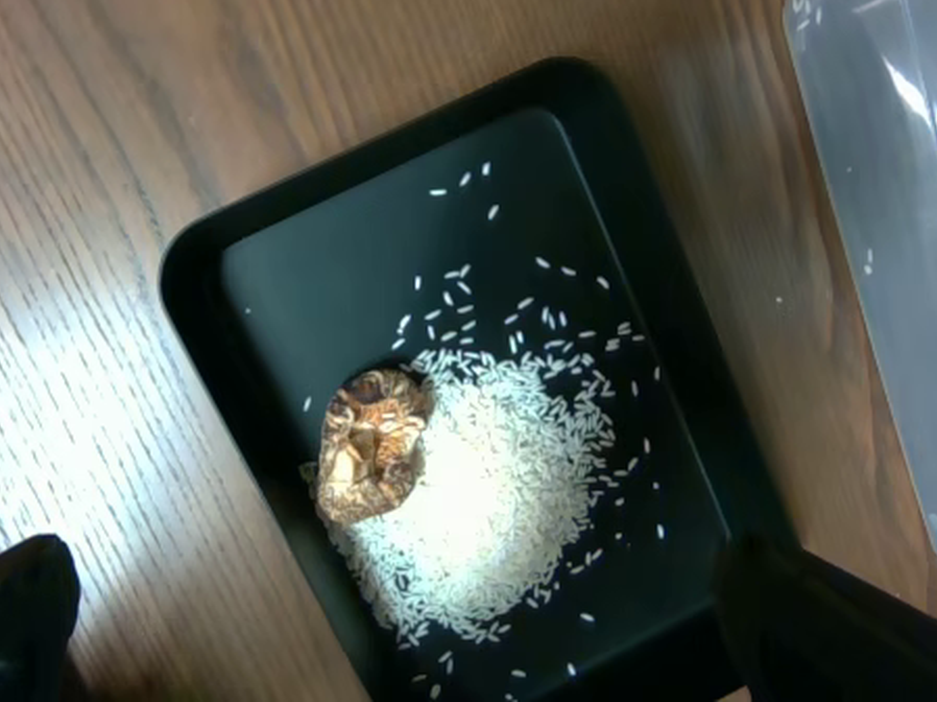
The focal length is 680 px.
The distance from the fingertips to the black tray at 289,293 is 20 cm.
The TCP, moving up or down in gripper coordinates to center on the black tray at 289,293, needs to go 4 cm down.
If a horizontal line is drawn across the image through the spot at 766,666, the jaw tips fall above it.
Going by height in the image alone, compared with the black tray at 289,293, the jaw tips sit lower.
